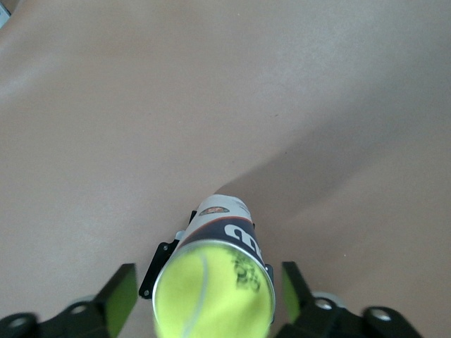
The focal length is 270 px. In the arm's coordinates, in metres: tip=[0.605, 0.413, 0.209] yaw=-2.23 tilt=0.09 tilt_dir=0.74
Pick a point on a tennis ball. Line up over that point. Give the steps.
Tennis ball: pixel (213, 296)
Going straight down, the gripper lands at: (209, 269)
Error right in the image ≈ 0.005 m
Error up in the image ≈ -0.008 m
Image right, in the arm's axes = (cos(yaw), sin(yaw)) = (cos(-2.23), sin(-2.23)) = (-0.612, -0.790)
Image up, in the arm's axes = (-sin(yaw), cos(yaw)) = (0.790, -0.612)
Move = error right × image right + error up × image up = 0.005 × (-0.612, -0.790) + (-0.008) × (0.790, -0.612) = (-0.009, 0.001) m
Target = tip + move = (0.605, 0.413) + (-0.009, 0.001) = (0.596, 0.414) m
Distance to move = √((-0.009)² + 0.001²) = 0.009 m
Lined up before moving (within 0.02 m)? 0.009 < 0.02, so yes
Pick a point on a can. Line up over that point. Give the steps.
Can: pixel (227, 236)
Going straight down, the gripper lands at: (209, 269)
Error right in the image ≈ 0.009 m
Error up in the image ≈ 0.010 m
Image right, in the arm's axes = (cos(yaw), sin(yaw)) = (cos(-2.23), sin(-2.23)) = (-0.612, -0.790)
Image up, in the arm's axes = (-sin(yaw), cos(yaw)) = (0.790, -0.612)
Move = error right × image right + error up × image up = 0.009 × (-0.612, -0.790) + 0.010 × (0.790, -0.612) = (0.002, -0.013) m
Target = tip + move = (0.605, 0.413) + (0.002, -0.013) = (0.607, 0.400) m
Distance to move = √(0.002² + (-0.013)²) = 0.013 m
Lined up before moving (within 0.02 m)? 0.013 < 0.02, so yes
